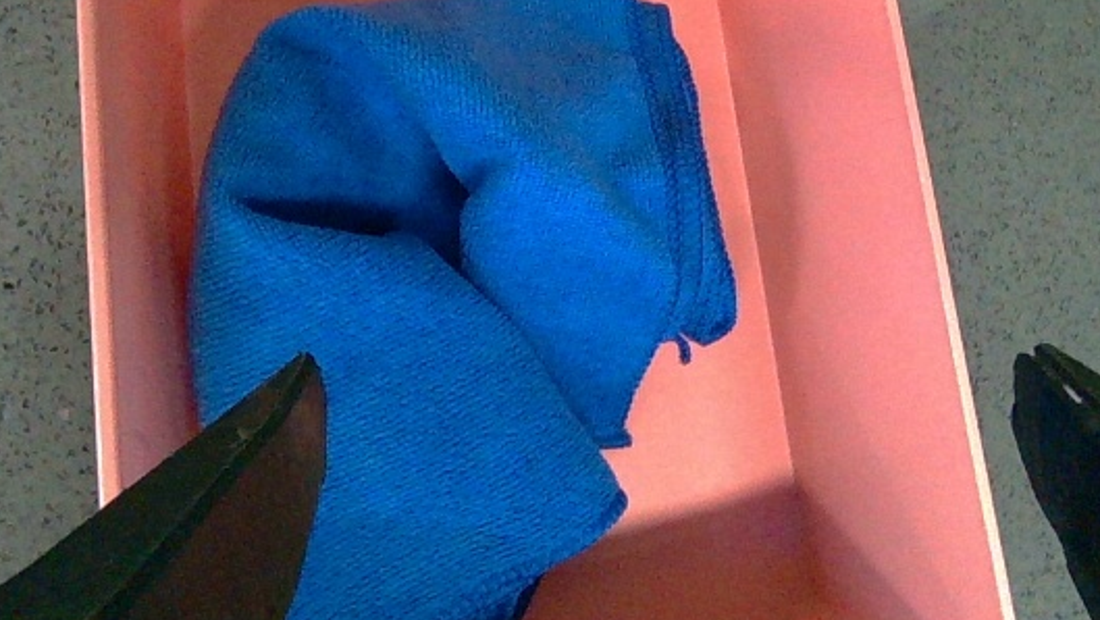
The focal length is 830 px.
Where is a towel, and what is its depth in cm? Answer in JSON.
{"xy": [450, 302], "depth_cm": 26.1}
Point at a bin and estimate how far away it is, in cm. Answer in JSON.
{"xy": [834, 157], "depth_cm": 31.7}
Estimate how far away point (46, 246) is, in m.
0.28
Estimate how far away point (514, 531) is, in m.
0.26
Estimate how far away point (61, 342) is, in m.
0.28
